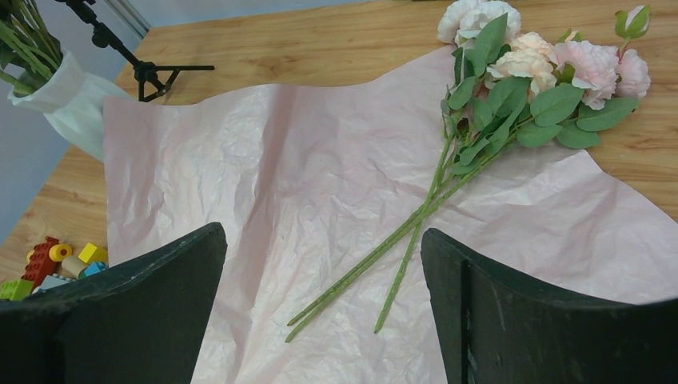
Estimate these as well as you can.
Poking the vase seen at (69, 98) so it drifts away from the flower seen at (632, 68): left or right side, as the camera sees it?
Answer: Right.
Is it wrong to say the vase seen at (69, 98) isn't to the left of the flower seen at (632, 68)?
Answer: Yes.
